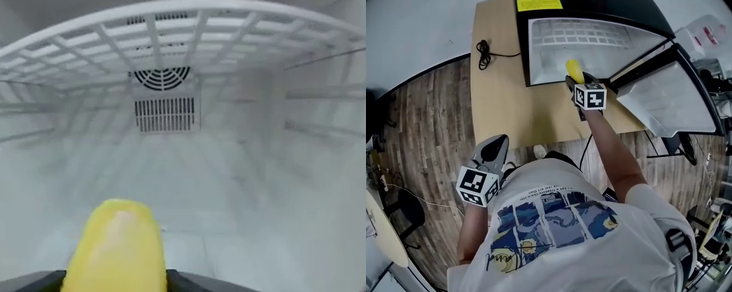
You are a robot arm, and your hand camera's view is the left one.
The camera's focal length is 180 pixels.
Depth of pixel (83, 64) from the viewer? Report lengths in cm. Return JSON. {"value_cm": 17.6}
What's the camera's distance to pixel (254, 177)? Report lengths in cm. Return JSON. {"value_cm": 29.2}
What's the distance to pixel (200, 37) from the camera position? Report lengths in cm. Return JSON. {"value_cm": 15.2}
